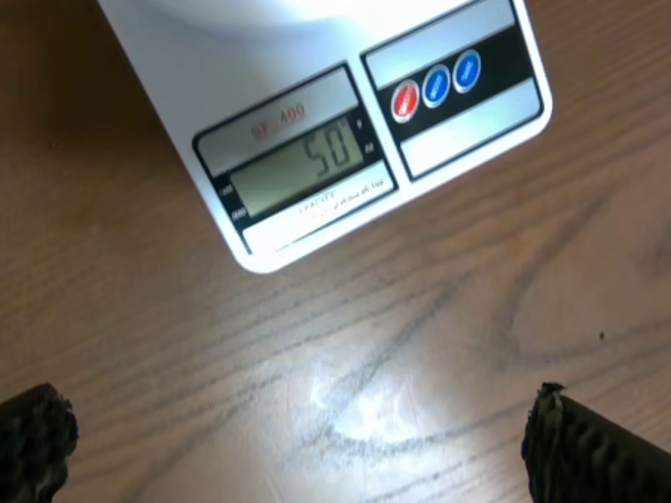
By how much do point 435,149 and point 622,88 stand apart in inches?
4.18

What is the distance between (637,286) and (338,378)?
0.157 m

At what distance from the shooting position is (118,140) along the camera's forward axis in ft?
0.633

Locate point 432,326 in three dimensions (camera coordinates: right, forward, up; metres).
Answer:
(0.045, 0.230, -0.035)

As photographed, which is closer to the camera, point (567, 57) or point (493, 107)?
point (493, 107)

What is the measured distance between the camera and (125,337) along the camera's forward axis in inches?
7.96

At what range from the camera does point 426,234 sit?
0.224 m

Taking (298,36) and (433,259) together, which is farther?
(433,259)

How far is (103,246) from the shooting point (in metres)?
0.196

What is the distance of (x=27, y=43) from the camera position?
18.2cm

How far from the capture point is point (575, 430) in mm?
87

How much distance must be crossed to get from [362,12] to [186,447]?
19.7cm

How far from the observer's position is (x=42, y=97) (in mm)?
185

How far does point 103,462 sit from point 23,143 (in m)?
0.140

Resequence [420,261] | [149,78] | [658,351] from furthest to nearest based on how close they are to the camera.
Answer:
[658,351] > [420,261] > [149,78]

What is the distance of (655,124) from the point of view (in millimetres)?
241

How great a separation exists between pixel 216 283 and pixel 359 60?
0.356 ft

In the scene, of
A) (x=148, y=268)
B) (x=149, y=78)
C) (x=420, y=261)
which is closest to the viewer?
(x=149, y=78)

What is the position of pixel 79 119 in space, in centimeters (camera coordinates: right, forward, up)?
(-10.4, 18.9, 5.3)

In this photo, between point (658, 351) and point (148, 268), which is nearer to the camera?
point (148, 268)

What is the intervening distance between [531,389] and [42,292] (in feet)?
0.757

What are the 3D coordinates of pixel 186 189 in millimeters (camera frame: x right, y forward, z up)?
(-63, 201, 26)

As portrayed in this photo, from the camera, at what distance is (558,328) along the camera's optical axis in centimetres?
24.3
